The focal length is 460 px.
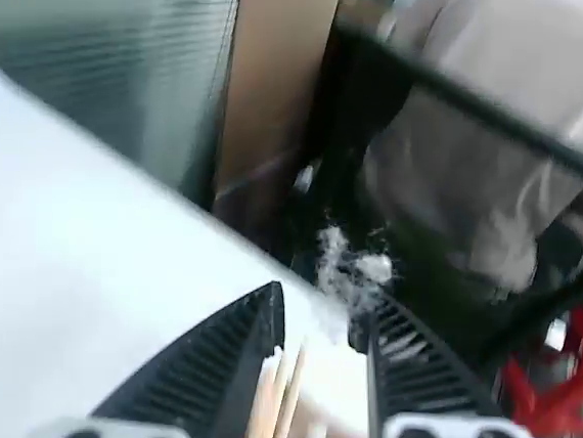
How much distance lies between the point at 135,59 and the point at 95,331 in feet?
2.551

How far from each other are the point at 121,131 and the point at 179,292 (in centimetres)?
74.8

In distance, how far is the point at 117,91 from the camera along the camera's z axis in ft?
3.357

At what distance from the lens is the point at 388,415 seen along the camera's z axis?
82mm

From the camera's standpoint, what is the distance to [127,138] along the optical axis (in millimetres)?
1120

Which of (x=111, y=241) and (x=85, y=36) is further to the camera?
(x=85, y=36)

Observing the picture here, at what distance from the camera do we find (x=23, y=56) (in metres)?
0.824

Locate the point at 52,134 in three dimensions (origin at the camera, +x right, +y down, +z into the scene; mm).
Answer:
(-298, -105, 589)

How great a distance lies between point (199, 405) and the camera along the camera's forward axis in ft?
0.287

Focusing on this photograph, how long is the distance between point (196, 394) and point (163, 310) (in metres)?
0.365

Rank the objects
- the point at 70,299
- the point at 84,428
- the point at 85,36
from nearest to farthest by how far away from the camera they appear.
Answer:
the point at 84,428 < the point at 70,299 < the point at 85,36

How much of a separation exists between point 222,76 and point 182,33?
16.3 centimetres

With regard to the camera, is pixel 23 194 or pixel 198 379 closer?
pixel 198 379

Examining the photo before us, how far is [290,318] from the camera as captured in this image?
478mm

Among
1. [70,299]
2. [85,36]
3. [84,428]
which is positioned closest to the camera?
[84,428]

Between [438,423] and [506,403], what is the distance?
1612 millimetres

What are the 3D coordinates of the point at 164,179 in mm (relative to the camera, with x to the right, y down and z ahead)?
(-357, -110, 1309)

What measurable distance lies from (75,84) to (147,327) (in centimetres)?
69.9

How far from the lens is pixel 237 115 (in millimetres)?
1322

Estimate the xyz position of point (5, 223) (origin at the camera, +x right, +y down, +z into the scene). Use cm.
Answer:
(-27.9, 0.5, 46.2)

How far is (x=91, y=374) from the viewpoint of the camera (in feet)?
1.220

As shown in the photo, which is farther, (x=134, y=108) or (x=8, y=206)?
(x=134, y=108)

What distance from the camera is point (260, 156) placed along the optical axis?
154.7 cm
